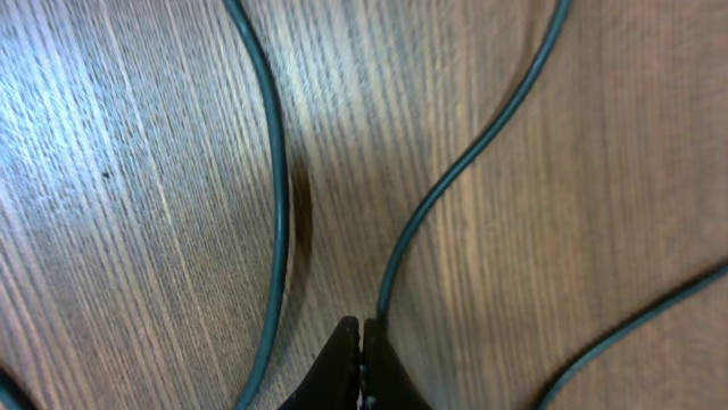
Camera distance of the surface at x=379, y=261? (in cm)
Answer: 11.4
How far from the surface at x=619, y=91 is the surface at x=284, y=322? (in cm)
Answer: 12.7
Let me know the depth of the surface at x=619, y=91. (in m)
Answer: 0.115
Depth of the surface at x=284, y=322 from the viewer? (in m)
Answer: 0.114
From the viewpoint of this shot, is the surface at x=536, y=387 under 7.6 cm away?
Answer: No
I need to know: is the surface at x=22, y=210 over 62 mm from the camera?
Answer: Yes
